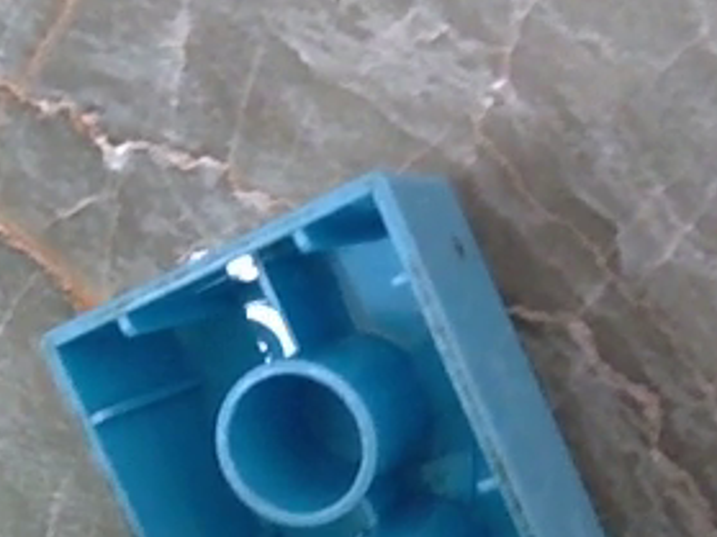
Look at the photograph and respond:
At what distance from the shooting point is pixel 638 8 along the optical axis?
88 millimetres

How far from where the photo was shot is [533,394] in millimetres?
89

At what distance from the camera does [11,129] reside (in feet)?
0.358

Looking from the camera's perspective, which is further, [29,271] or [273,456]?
[29,271]

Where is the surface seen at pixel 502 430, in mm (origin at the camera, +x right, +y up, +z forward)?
(11, -12, 74)

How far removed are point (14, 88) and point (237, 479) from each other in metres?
0.050

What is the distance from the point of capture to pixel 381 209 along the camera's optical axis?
0.079 meters

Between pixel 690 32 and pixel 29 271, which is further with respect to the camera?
pixel 29 271

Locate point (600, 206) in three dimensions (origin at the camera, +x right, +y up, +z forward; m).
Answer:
(0.022, 0.006, 0.090)

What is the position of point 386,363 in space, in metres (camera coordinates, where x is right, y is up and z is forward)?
(0.003, -0.008, 0.088)

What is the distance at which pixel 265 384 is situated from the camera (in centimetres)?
8.5

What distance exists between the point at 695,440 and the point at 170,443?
4.8 centimetres

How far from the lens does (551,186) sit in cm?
9.1

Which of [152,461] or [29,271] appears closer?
[152,461]

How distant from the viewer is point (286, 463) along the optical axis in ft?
0.291

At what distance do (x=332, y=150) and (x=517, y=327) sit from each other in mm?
24

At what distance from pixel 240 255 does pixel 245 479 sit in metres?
0.019

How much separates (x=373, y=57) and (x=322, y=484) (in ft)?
0.130

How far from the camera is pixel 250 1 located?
0.327 ft

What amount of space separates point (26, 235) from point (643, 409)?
0.066 meters

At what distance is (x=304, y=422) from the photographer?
0.093m
